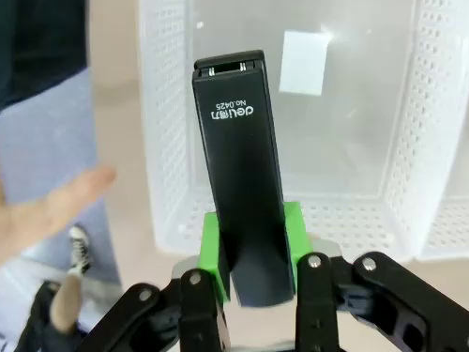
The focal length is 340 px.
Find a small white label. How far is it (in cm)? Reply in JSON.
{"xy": [305, 49], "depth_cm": 26.3}
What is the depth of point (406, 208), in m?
0.261
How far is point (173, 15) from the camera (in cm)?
23.6
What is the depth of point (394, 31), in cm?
25.1
